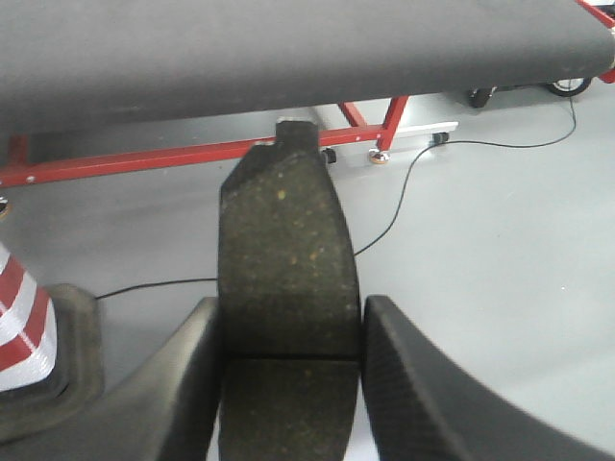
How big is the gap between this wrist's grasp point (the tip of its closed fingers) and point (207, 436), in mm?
34

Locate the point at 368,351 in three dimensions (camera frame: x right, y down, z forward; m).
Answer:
(0.017, 0.032, 0.109)

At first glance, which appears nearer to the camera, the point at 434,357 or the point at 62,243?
the point at 434,357

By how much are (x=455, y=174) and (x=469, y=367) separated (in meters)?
0.817

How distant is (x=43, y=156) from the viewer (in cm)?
158.4

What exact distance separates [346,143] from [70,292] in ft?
3.713

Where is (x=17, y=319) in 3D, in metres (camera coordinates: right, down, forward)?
(-0.517, 0.204, 0.899)

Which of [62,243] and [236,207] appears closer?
[236,207]

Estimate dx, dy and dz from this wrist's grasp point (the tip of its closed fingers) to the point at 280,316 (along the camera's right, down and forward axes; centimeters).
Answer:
(-0.6, 1.7, 9.0)

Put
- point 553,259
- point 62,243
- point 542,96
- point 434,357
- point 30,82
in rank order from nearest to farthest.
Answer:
point 434,357 < point 30,82 < point 62,243 < point 553,259 < point 542,96

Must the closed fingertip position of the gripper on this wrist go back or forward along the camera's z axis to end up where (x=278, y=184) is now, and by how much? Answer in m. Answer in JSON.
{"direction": "forward", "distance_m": 0.021}

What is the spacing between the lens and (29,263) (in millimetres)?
1331

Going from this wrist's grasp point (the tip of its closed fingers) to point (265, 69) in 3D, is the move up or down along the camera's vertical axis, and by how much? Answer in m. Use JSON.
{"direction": "up", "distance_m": 0.231}

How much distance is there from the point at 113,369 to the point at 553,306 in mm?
1255

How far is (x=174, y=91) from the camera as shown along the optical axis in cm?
63.1

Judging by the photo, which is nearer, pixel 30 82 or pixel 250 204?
pixel 250 204

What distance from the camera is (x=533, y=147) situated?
2035 millimetres

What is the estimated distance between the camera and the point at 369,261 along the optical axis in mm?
1481

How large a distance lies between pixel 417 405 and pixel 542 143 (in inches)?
89.34

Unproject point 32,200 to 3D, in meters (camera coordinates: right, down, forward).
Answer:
(-0.816, -0.033, 1.495)

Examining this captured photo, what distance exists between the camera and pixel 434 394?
0.076 meters

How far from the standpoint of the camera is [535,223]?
5.556ft

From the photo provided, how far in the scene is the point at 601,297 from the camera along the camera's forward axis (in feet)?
4.880

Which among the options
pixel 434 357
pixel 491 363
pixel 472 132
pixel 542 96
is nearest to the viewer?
pixel 434 357

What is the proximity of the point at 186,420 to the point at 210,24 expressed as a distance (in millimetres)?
714

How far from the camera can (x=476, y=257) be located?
154.6 cm

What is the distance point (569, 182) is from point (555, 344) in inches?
31.81
